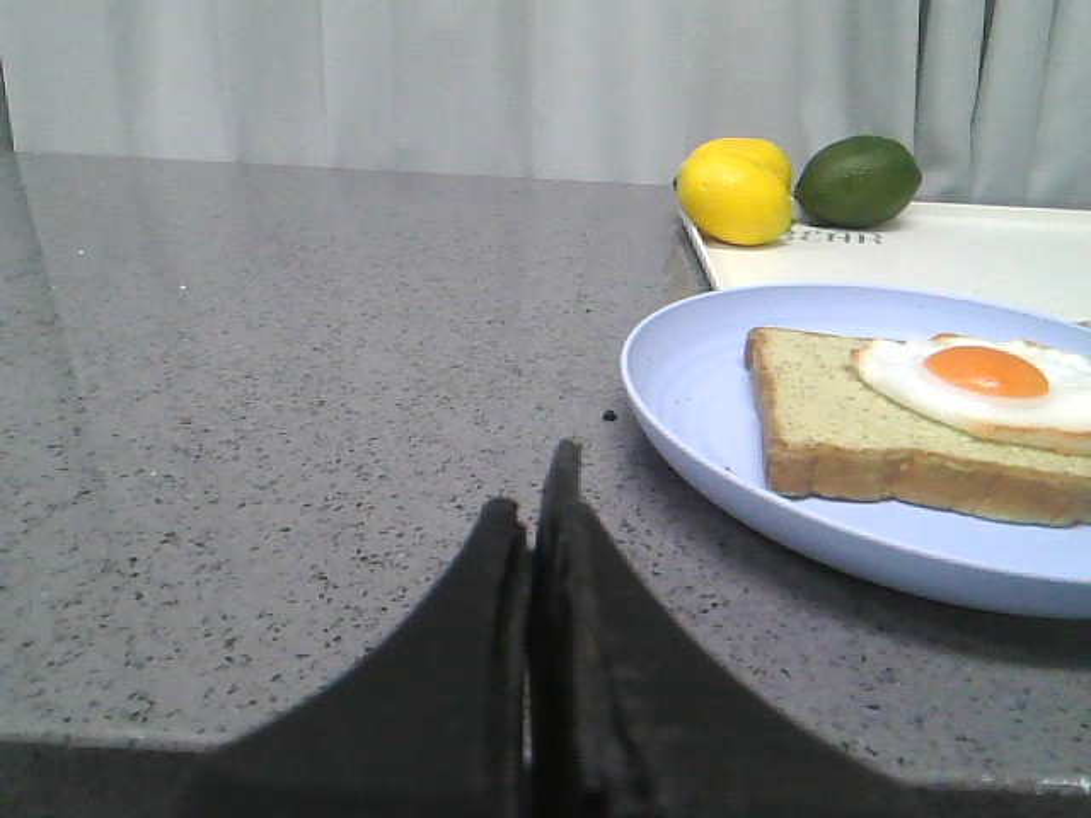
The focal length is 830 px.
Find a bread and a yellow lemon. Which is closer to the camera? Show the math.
Bread: at (839, 442), depth ≈ 27.6 cm
Yellow lemon: at (737, 200), depth ≈ 54.3 cm
Compare the depths: 27.6 < 54.3
Closer: bread
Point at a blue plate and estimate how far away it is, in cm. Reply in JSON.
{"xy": [684, 370], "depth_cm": 35.5}
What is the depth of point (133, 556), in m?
0.246
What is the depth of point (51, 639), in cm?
21.4
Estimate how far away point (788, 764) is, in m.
0.061
